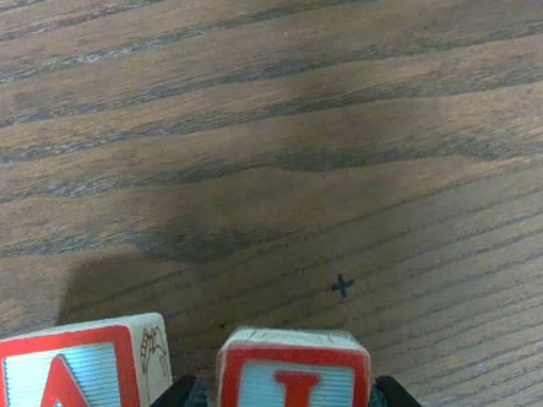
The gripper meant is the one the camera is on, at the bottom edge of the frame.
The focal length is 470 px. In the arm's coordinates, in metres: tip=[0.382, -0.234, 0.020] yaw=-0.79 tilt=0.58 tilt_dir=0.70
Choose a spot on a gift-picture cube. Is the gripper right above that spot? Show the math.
Gift-picture cube: pixel (294, 372)
Spot straight below the gripper: (279, 399)
Gap right in the image ≈ 0.004 m
Gap up in the image ≈ 0.006 m
Image right, in the arm's axes = (cos(yaw), sin(yaw)) = (cos(-0.79), sin(-0.79)) = (0.704, -0.710)
Image up, in the arm's axes = (-sin(yaw), cos(yaw)) = (0.710, 0.704)
Move = gap right * image right + gap up * image up = 0.004 * (0.704, -0.710) + 0.006 * (0.710, 0.704) = (0.007, 0.001) m
Target = tip + move = (0.382, -0.234) + (0.007, 0.001) = (0.389, -0.233) m
Distance to move = sqrt(0.007^2 + 0.001^2) = 0.007 m
Lined up (within 0.02 m)? 0.007 < 0.02, so yes
